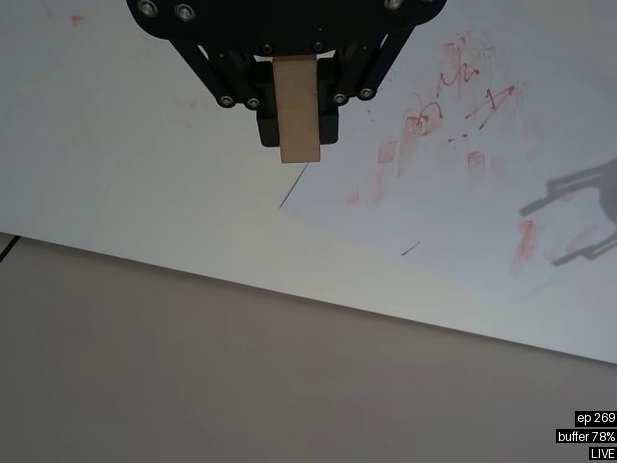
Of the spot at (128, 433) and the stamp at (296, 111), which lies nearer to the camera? the stamp at (296, 111)
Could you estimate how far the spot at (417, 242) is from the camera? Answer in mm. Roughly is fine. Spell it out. three hundred fifty-four millimetres
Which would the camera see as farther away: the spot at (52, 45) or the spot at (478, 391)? the spot at (478, 391)
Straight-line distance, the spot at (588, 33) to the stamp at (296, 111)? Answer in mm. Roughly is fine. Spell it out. two hundred ten millimetres
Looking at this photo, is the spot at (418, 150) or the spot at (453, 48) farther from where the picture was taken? the spot at (418, 150)
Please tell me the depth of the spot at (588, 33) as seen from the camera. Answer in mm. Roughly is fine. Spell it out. two hundred thirty-three millimetres
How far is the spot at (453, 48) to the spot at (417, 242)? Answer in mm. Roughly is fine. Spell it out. one hundred seventy-two millimetres
